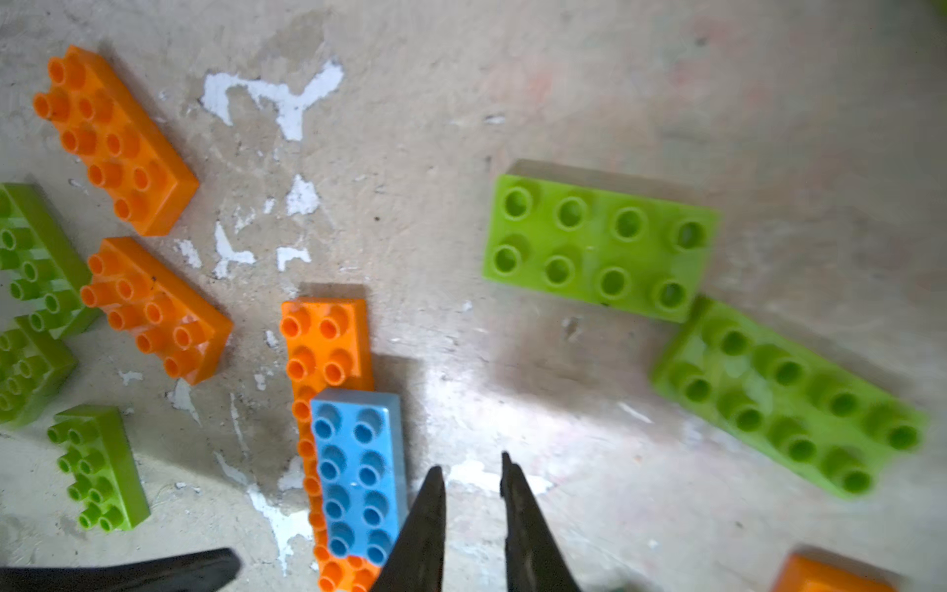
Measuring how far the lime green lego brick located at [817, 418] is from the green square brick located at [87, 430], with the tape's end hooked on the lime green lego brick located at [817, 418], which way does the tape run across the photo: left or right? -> Left.
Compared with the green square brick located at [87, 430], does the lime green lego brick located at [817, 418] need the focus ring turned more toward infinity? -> No.
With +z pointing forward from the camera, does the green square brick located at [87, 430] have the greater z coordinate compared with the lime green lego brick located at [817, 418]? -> Yes.
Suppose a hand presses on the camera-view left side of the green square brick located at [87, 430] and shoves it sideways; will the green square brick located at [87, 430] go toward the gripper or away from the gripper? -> Toward the gripper.
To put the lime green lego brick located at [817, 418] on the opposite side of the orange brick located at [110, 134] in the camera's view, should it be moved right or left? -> Left.
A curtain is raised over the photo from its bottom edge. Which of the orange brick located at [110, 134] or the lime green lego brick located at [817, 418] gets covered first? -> The lime green lego brick.
